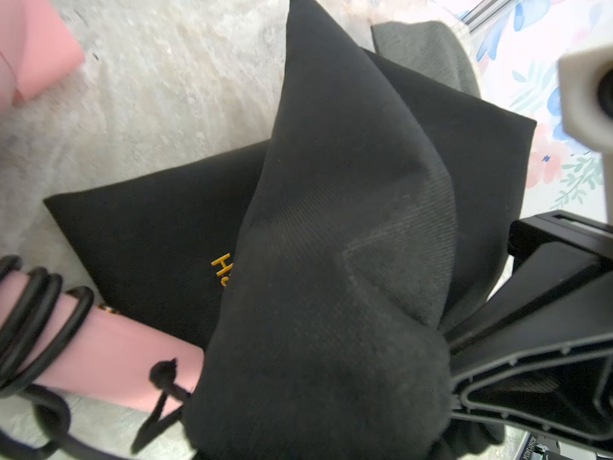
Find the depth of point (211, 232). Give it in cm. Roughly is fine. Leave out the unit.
18
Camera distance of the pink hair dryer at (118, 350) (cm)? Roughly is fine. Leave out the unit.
12
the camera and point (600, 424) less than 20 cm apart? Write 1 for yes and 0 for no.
1
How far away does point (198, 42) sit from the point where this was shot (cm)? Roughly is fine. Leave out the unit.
20
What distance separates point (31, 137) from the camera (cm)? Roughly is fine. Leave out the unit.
14
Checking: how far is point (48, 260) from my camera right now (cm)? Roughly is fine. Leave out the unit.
14
